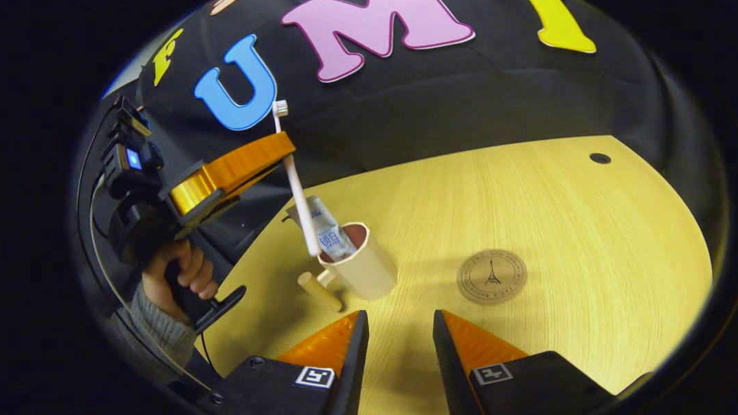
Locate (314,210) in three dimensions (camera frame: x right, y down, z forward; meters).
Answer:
(-0.067, 0.004, 0.265)

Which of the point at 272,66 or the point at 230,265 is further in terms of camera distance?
the point at 230,265

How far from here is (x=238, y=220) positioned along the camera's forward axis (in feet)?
2.93

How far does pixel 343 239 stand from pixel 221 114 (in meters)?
0.63

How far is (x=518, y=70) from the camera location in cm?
31.1

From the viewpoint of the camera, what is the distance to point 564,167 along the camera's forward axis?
12.48 inches

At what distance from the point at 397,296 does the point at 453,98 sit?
47.4cm

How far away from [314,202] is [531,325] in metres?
0.30

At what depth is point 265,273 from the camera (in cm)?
49.8

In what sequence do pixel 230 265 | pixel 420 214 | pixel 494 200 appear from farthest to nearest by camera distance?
pixel 230 265 → pixel 420 214 → pixel 494 200

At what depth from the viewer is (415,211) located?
0.43 m

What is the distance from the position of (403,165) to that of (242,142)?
0.53 metres

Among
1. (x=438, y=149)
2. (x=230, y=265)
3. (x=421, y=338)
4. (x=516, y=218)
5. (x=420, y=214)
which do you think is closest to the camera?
(x=421, y=338)

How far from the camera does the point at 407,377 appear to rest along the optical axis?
0.575ft

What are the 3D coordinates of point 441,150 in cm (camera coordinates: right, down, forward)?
(19.2, -17.7, 55.6)

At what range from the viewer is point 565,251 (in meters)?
0.20

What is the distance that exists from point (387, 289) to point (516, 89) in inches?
21.11

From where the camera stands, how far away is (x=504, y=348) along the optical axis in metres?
0.07

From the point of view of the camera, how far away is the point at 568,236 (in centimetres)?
21.2

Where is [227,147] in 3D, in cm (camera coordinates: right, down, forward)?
(-49.6, -23.9, 62.8)

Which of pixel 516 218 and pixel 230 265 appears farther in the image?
pixel 230 265

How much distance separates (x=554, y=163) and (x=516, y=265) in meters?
0.30

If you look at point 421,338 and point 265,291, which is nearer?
point 421,338
